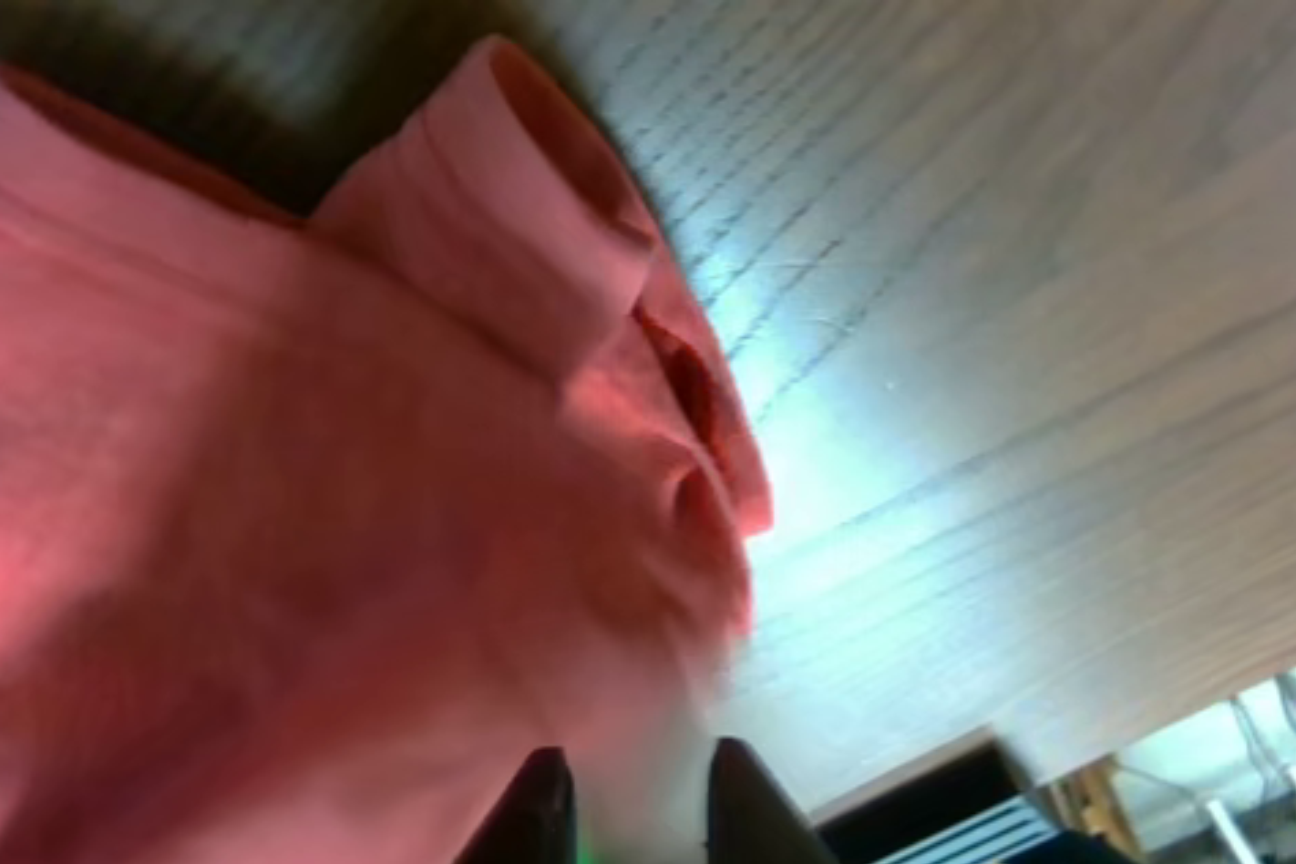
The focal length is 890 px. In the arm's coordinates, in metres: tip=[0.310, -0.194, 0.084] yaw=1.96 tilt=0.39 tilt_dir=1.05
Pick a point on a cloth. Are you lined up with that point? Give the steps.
Cloth: pixel (293, 496)
Spot straight below the gripper: (517, 363)
Gap right in the picture ≈ -0.044 m
Gap up in the picture ≈ -0.024 m
Picture right, in the arm's axes = (cos(yaw), sin(yaw)) = (cos(1.96), sin(1.96)) = (-0.379, 0.925)
Picture up, in the arm's axes = (-sin(yaw), cos(yaw)) = (-0.925, -0.379)
Move = gap right × picture right + gap up × picture up = -0.044 × (-0.379, 0.925) + (-0.024) × (-0.925, -0.379) = (0.039, -0.032) m
Goal = tip + move = (0.310, -0.194) + (0.039, -0.032) = (0.349, -0.226) m
Length of the move = √(0.039² + (-0.032)²) = 0.050 m
Lined up (within 0.02 m)? 0.050 ≥ 0.02, so no
